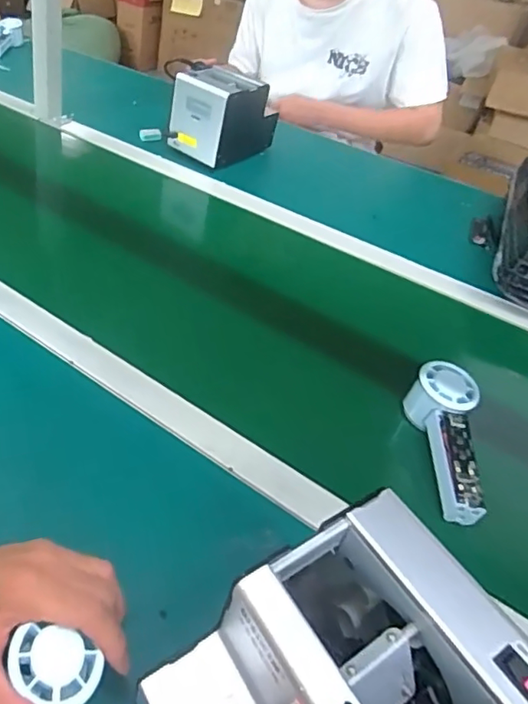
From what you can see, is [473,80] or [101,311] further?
[473,80]

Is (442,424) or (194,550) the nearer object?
(194,550)

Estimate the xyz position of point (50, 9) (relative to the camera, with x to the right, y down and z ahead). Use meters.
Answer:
(-0.394, -0.646, 0.863)

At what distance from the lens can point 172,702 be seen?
13.45 inches

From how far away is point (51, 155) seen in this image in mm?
1030

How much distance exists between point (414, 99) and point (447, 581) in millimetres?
1118

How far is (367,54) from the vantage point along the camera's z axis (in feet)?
3.739

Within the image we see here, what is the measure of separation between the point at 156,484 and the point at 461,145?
7.453 ft

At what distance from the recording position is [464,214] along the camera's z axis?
99.8 cm

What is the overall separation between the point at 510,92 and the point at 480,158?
0.326 metres

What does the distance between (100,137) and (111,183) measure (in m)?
0.111

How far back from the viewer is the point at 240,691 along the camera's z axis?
35.3 centimetres

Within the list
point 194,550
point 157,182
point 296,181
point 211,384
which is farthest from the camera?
point 296,181

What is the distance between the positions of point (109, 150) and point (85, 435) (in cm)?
62.5

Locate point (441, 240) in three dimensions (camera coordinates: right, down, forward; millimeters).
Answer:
(284, -199, 950)

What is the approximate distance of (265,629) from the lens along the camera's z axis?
32.1 centimetres

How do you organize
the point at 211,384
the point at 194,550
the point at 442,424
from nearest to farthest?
the point at 194,550
the point at 442,424
the point at 211,384

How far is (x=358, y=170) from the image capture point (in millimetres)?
1121

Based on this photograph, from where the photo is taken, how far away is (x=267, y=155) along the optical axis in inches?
41.28

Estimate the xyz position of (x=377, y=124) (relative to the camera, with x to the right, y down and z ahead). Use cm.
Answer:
(24.9, -52.0, 120.6)

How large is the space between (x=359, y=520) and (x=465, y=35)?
2.658 meters

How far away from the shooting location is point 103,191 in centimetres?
109.0

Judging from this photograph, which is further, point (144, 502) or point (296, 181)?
point (296, 181)
